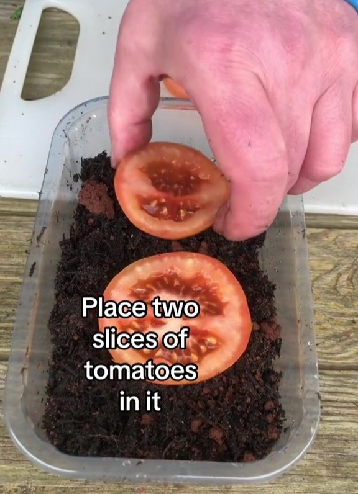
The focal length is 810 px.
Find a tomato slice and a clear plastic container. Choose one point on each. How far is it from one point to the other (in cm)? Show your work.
Tomato slice: at (205, 327), depth ≈ 33.0 cm
Clear plastic container: at (41, 299), depth ≈ 34.0 cm
Offset in the image plane ≈ 6.9 cm
Depth offset = 34.0 - 33.0 = 1.0 cm
Total distance = √(offset in the image plane² + depth offset²) = √(6.9² + 1.0²) = 7.0 cm
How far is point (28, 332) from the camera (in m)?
0.324
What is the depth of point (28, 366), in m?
0.323
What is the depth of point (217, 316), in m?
0.330
